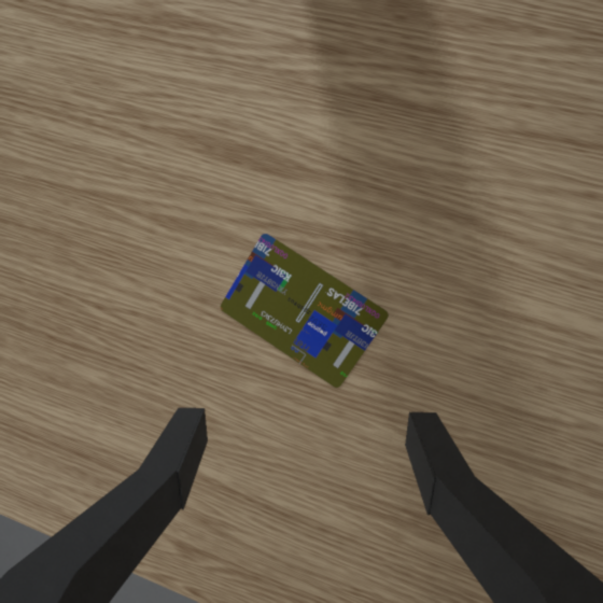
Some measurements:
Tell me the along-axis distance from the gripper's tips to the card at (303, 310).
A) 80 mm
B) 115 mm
B
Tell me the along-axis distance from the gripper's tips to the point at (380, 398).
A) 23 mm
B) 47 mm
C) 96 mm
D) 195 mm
C
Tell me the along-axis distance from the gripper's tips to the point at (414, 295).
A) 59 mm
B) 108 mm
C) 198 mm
B
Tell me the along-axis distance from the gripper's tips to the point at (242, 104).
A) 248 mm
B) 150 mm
B
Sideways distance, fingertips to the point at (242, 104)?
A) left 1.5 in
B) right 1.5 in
A
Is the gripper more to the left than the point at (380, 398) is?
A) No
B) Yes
B
